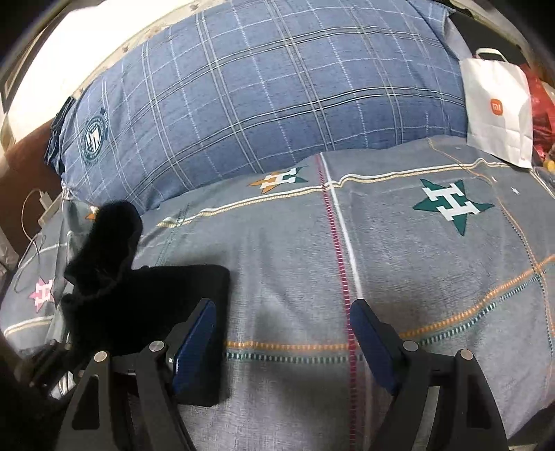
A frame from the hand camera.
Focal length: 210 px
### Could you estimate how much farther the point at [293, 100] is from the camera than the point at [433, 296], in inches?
7.2 in

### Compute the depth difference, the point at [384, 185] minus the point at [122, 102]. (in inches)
-3.4 in

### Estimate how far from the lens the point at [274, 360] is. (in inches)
5.4 in

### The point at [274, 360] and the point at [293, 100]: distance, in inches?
14.9 in

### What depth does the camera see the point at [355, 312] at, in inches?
4.5 in

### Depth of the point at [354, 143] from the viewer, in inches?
13.6 in

